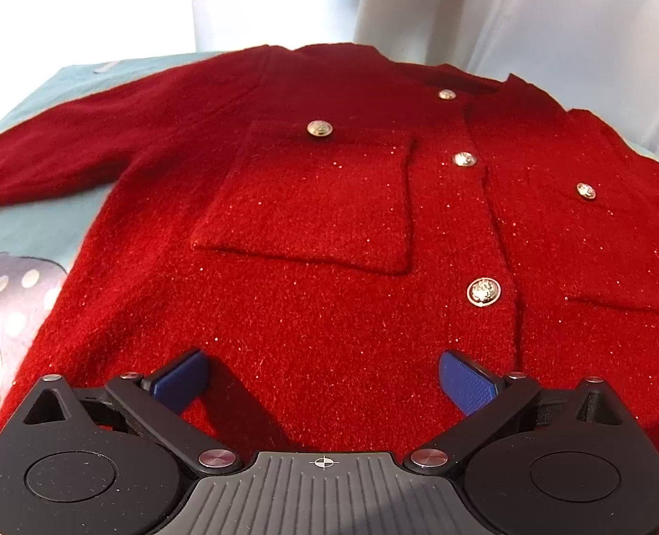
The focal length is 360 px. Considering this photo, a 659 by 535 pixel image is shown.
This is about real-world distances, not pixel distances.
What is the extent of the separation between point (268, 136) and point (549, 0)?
39.7 centimetres

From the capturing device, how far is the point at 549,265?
18.1cm

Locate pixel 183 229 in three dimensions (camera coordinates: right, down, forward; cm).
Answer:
(-7.8, -2.0, 18.1)

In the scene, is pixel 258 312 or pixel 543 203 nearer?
pixel 258 312

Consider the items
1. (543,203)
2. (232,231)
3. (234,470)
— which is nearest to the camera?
(234,470)

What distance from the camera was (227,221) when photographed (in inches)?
7.29

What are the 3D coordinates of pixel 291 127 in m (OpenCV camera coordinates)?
(-0.028, -0.102, 0.246)

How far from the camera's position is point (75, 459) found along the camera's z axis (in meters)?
0.049

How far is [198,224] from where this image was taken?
0.182m

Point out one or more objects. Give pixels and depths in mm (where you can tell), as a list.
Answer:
- red cardigan (321, 286): 167 mm
- bed (9, 234)

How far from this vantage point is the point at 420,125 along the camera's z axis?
266 millimetres

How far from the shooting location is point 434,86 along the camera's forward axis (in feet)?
1.010

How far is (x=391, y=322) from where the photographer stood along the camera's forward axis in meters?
0.157

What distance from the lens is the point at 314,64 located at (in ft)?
0.966

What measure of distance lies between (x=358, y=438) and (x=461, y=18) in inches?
18.03

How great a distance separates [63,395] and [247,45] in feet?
1.550

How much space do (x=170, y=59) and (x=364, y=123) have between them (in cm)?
28.4

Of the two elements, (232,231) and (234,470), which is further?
(232,231)
